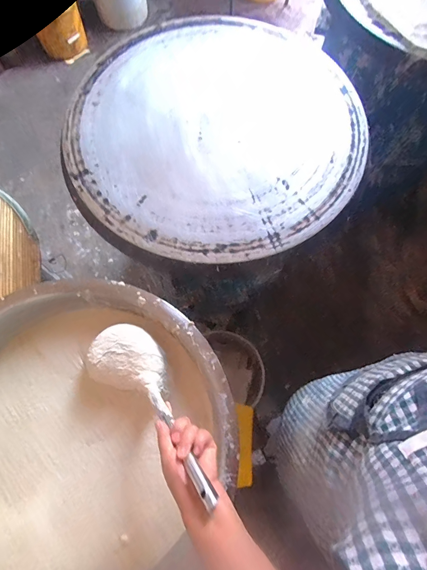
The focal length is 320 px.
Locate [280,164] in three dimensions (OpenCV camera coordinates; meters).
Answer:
(0.135, -0.242, 0.645)

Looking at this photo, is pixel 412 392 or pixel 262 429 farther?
pixel 262 429

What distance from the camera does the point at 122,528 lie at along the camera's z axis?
54.9cm

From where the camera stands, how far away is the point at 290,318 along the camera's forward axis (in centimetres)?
132.6

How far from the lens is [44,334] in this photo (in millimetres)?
646

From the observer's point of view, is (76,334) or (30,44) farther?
(30,44)

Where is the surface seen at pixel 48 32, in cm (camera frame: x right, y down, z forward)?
(-80.6, -123.8, 157.6)

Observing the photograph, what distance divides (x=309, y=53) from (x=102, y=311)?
0.752 meters

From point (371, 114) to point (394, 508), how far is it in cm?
109.8

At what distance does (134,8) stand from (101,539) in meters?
2.306

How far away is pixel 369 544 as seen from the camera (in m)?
0.165

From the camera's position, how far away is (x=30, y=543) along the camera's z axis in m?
0.544

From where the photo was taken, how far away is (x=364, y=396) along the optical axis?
14.89 inches

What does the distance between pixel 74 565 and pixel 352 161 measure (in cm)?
89.1

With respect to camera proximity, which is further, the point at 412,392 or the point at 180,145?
the point at 180,145

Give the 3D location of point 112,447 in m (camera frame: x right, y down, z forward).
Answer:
(-0.185, 0.298, 0.589)

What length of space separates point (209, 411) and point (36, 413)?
0.324 m

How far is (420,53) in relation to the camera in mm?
736

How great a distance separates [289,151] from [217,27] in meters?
0.387

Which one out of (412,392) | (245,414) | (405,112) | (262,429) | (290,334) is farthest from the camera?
(290,334)

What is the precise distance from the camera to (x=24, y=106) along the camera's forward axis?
1600 mm

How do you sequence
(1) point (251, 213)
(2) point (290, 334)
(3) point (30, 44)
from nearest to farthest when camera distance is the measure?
(1) point (251, 213) < (2) point (290, 334) < (3) point (30, 44)

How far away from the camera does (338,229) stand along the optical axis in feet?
4.559
